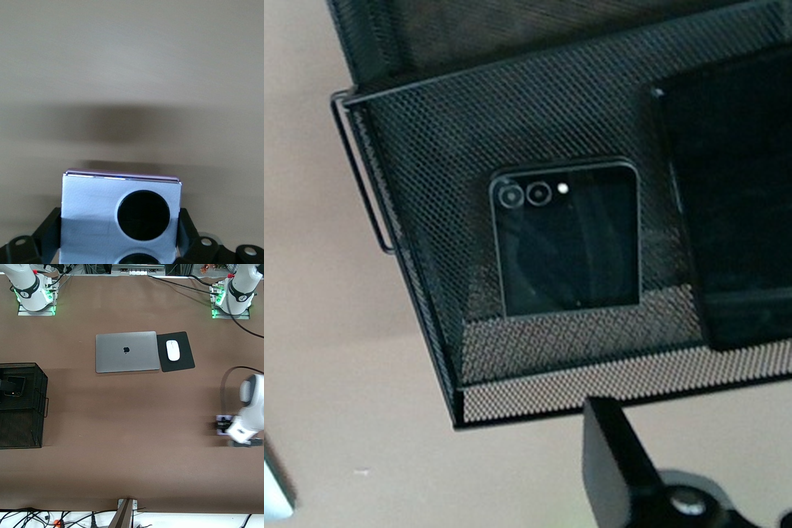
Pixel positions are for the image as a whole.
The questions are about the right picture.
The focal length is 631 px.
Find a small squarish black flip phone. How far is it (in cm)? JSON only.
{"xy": [568, 237], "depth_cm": 31.3}
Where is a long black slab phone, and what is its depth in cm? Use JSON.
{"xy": [753, 197], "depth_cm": 30.0}
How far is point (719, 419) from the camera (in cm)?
53.5
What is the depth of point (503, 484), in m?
0.580
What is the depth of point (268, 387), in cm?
54.8
